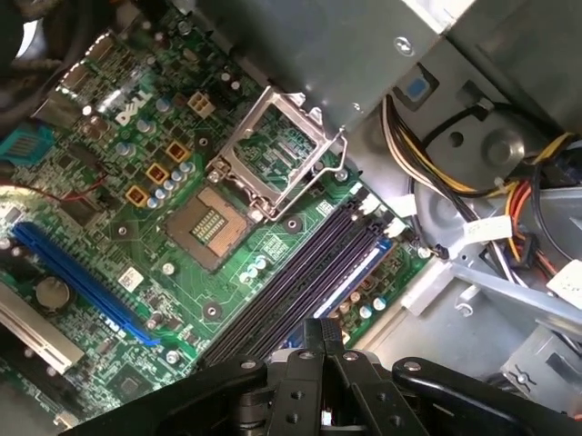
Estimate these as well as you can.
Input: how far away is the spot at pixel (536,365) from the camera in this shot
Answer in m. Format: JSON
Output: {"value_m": 0.188}
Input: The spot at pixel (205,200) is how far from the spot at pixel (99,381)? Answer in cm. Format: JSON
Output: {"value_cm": 13.5}
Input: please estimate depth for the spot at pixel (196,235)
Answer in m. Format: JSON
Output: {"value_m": 0.224}
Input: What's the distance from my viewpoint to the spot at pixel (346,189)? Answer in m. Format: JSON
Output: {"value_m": 0.225}
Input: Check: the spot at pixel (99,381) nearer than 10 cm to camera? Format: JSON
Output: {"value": false}
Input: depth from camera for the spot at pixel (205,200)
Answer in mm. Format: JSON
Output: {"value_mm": 221}
